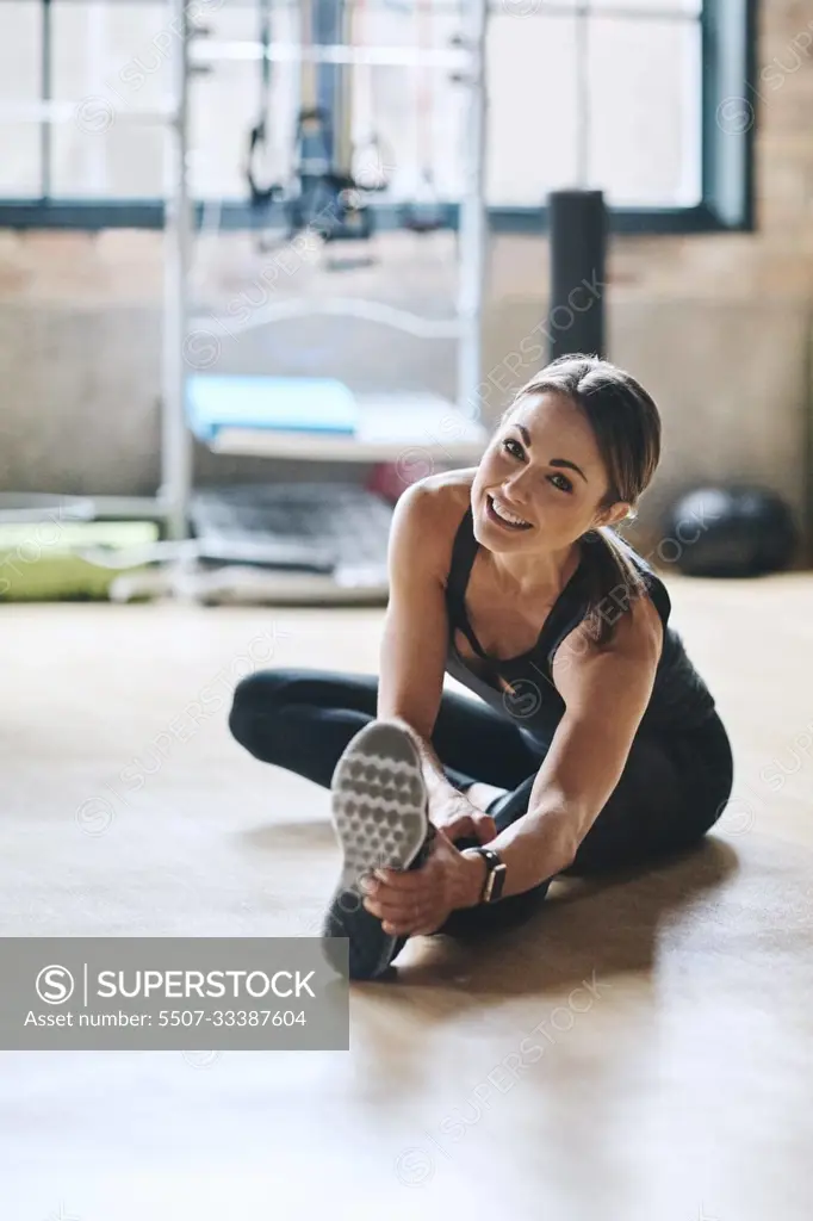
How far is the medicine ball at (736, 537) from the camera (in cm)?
780.6
